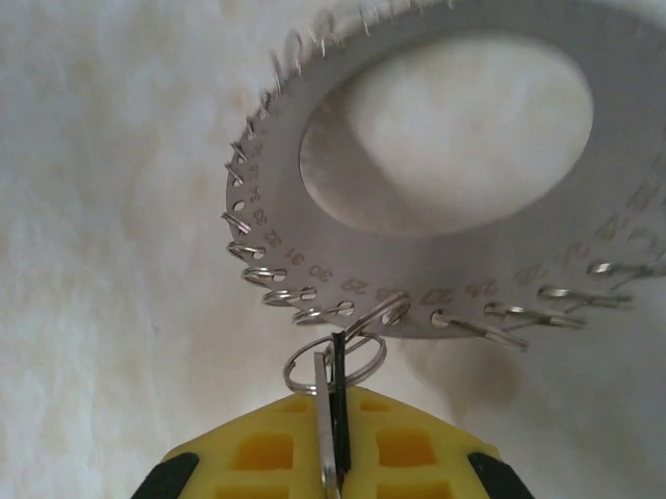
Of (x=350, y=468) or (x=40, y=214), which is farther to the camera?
(x=40, y=214)

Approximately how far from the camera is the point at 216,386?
0.541 ft

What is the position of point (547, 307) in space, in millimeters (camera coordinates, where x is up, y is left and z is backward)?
(-16, -63, -120)

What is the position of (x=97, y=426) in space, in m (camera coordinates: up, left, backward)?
(-0.078, 0.106, -0.182)

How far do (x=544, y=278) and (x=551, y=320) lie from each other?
1.4 cm

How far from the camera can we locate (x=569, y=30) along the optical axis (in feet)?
0.46

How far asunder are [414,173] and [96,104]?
18.8cm

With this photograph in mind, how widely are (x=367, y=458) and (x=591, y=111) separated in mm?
134

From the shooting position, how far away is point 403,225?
0.15m

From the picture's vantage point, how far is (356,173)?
0.16 m

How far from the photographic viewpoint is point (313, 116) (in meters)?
0.17

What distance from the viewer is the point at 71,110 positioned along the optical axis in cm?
23.5

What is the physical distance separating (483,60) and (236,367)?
0.497ft

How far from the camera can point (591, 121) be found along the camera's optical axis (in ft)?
0.44

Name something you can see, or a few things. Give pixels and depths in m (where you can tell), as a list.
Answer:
- thin key (325, 426): 0.069 m
- keyring (437, 265)
- small ring (367, 368)

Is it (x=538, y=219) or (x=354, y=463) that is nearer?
(x=354, y=463)

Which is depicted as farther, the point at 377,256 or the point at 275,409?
the point at 377,256

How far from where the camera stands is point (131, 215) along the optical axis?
0.20 m
